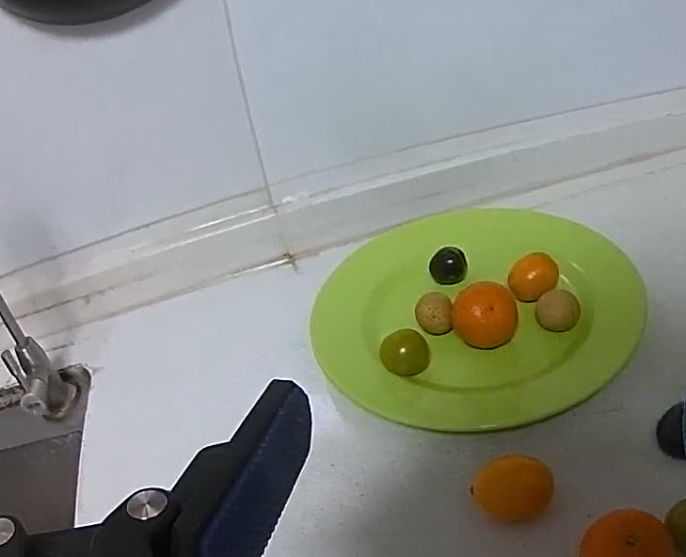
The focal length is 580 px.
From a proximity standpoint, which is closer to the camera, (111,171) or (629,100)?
(111,171)

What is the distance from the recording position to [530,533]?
0.24 meters

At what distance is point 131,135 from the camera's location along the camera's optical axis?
42.2 centimetres

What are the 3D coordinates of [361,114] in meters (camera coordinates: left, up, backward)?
(-0.012, 0.130, -0.450)

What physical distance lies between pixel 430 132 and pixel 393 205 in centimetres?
6.9

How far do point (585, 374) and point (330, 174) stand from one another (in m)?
0.27

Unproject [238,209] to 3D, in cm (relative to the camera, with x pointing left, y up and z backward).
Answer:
(8.8, 5.5, -47.3)

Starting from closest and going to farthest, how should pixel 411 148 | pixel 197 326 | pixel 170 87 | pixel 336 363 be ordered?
pixel 336 363 → pixel 170 87 → pixel 197 326 → pixel 411 148

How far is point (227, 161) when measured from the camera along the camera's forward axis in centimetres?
44.9

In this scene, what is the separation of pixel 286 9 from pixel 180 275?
22.7cm

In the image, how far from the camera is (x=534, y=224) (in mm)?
419

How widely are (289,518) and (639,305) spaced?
240 millimetres

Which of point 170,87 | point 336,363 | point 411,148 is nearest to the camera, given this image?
point 336,363

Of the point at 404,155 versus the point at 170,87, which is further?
the point at 404,155

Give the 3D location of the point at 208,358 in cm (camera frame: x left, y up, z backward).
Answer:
(9.8, -5.7, -40.6)

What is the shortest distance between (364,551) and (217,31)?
351mm

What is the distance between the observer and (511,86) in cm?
45.8

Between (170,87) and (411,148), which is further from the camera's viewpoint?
(411,148)

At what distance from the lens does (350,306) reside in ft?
1.29

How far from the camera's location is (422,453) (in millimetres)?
300

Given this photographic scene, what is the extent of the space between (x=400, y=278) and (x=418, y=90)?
0.506ft

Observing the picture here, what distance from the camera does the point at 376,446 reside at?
12.26 inches

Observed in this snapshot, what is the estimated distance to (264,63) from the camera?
1.353 ft
